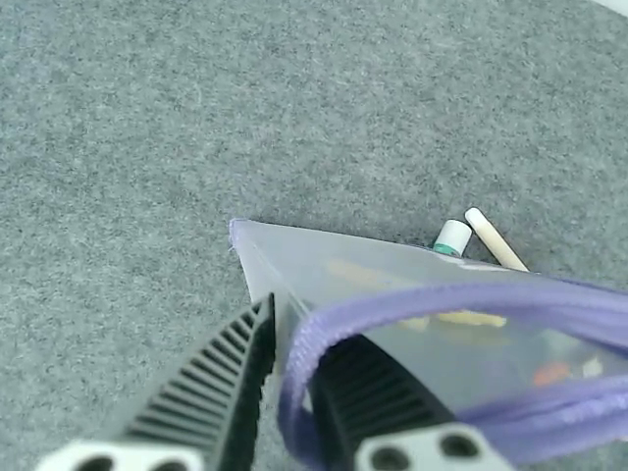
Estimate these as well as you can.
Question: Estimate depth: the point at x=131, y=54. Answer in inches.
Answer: around 13.2 inches

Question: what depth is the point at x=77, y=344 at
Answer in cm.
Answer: around 27.9 centimetres

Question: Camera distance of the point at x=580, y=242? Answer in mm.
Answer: around 338 millimetres

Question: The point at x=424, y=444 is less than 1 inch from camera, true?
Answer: no

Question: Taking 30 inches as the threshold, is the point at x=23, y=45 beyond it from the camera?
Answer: no

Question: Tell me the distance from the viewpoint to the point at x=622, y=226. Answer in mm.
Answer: around 346 millimetres

